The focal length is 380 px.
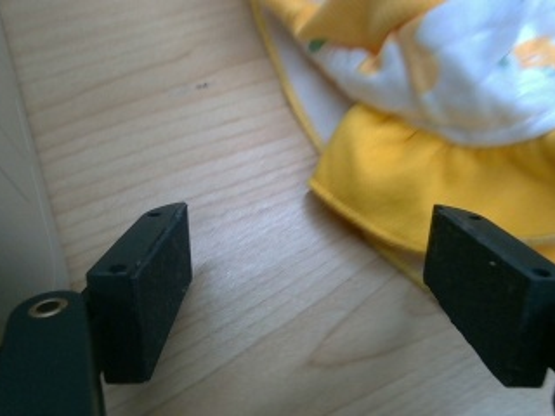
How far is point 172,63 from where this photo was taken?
0.154m

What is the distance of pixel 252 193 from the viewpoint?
0.418ft

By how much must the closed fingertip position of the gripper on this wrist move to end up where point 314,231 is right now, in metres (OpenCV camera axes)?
(0.004, 0.000, 0.009)

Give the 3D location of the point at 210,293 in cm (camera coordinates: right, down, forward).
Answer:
(-2.0, 2.5, 11.1)

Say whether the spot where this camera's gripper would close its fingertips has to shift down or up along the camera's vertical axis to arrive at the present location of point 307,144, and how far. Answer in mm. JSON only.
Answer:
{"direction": "up", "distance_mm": 31}

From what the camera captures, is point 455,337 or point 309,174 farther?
point 309,174

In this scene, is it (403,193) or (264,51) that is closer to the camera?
(403,193)

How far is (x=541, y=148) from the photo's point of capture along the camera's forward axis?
0.116m

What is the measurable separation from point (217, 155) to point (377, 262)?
0.065 m

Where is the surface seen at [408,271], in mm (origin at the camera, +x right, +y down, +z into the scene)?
(41, 20, 118)

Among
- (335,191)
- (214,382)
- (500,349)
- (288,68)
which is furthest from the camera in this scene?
(288,68)

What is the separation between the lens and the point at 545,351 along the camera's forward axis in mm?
66

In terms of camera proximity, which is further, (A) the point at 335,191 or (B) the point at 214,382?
(A) the point at 335,191

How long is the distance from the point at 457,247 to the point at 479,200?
3.7cm

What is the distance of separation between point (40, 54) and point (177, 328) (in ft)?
0.422

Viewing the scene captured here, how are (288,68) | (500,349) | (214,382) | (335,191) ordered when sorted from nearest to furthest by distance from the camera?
1. (500,349)
2. (214,382)
3. (335,191)
4. (288,68)

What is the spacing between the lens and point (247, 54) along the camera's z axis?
0.159 metres

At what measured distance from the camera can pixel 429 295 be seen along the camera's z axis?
116 millimetres

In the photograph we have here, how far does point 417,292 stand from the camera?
0.116 m

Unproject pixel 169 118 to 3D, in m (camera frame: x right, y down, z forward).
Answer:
(-0.040, -0.033, 0.140)

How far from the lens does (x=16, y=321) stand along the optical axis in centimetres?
5.5

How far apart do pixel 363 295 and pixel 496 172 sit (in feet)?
0.181

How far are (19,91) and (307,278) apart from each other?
0.127 metres

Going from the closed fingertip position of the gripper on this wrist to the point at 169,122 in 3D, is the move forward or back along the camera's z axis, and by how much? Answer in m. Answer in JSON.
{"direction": "forward", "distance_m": 0.025}

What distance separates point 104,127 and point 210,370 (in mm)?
93

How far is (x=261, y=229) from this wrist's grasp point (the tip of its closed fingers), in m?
0.016

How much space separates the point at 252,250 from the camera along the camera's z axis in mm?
118
